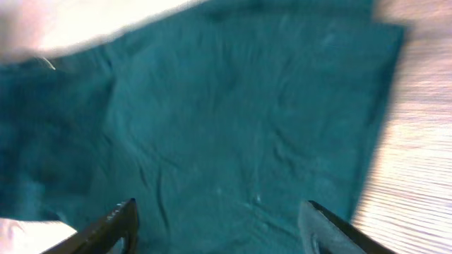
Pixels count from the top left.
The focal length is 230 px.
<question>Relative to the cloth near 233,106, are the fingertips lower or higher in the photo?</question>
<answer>lower</answer>
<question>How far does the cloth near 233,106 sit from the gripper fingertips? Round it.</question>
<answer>0.13 meters</answer>
